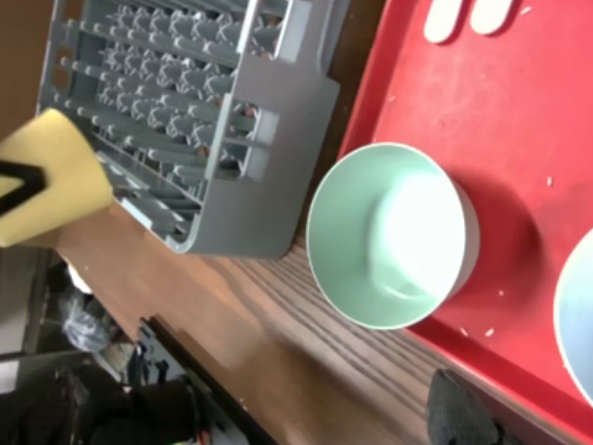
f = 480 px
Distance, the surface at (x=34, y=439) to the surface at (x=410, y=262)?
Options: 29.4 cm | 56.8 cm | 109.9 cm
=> 29.4 cm
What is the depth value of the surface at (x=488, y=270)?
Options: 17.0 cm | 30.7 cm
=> 30.7 cm
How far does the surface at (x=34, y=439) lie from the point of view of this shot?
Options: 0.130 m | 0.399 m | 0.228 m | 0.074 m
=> 0.074 m
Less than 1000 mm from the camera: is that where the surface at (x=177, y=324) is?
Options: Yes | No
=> Yes
